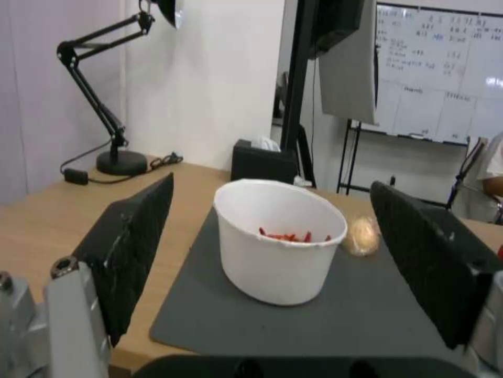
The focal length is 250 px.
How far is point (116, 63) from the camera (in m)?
0.857
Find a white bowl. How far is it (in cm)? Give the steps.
Location: (278, 272)
Opposite edges: (218, 215), (330, 266)
Size in the image = sqrt((330 - 218)**2 + (266 - 215)**2) = 123 px
Physical size ~ 18.1 cm
Distance = focal length * physical size / size in the image = 250 * 18.1 / 123 = 36.8 cm
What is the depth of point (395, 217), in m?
0.103
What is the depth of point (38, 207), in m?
0.526
